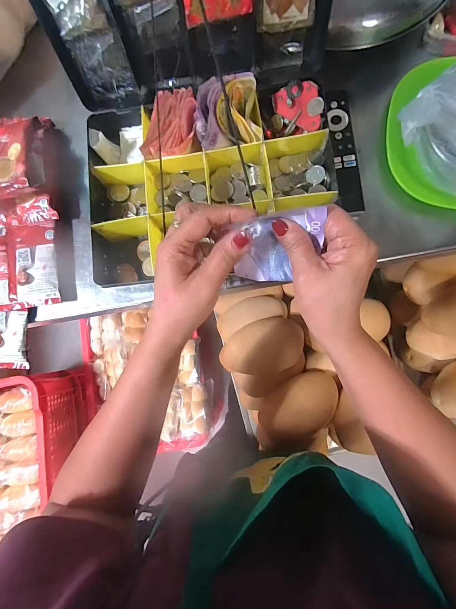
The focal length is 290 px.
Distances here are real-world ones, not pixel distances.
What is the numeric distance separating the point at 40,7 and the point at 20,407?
2.569 ft

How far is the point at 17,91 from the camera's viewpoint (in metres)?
0.444

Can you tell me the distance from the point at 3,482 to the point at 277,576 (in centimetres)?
78.7

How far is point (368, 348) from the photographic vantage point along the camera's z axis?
0.245 metres

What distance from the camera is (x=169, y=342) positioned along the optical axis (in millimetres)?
244

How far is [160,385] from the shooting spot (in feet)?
0.874

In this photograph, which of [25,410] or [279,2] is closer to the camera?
[279,2]

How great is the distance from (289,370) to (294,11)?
456 millimetres

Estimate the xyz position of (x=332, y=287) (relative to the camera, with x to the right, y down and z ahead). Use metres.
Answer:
(0.080, -0.013, 0.222)

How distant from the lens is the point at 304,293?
0.231 m

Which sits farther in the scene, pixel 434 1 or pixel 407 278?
pixel 407 278

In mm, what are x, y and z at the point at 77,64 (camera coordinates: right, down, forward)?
(-178, -284, 335)

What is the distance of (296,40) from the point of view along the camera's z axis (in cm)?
34.5

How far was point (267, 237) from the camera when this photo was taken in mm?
257

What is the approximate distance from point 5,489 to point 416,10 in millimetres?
1163

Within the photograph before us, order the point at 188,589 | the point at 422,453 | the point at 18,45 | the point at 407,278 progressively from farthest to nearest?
the point at 407,278
the point at 18,45
the point at 422,453
the point at 188,589

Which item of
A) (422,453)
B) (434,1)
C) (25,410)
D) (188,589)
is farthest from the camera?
(25,410)

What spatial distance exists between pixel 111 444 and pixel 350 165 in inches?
16.27

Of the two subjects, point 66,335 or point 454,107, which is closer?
point 454,107

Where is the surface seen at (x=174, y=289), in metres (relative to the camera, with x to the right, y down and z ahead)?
(-0.044, -0.012, 0.231)

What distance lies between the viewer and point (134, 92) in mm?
375

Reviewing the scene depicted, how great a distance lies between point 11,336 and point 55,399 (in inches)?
18.08

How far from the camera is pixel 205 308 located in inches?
9.30
